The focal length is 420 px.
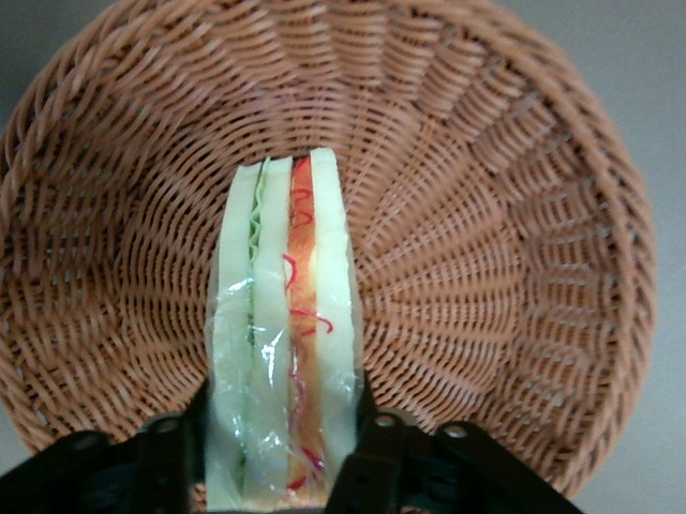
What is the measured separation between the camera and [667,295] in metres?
0.23

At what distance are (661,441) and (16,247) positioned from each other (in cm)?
35.3

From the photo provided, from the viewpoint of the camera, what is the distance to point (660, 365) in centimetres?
23.6

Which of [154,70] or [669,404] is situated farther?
[669,404]

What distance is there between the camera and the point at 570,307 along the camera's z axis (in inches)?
7.68

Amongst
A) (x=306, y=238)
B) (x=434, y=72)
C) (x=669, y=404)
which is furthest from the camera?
(x=669, y=404)

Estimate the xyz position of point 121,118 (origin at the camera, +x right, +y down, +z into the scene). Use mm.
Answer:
(-96, -62, 177)

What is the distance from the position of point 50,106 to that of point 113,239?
0.07 m

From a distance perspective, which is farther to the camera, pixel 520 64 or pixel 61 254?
pixel 61 254

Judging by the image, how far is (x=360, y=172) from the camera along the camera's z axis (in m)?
0.21

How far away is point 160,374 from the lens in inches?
9.20

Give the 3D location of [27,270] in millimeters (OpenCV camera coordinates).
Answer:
(-143, 4, 185)

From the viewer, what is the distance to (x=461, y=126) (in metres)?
0.19

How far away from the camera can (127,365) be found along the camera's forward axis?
231mm

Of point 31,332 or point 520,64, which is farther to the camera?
point 31,332

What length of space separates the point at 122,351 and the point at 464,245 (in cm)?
19.4

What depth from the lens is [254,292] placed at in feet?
0.48

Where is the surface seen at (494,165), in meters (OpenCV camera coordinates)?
(0.070, -0.046, 0.196)

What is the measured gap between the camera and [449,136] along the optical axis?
0.647 ft

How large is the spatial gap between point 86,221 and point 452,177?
179mm

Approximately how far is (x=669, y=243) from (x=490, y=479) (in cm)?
19.8

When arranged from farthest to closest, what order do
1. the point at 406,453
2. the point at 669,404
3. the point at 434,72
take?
the point at 669,404 > the point at 434,72 > the point at 406,453

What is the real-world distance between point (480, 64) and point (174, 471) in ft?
0.57
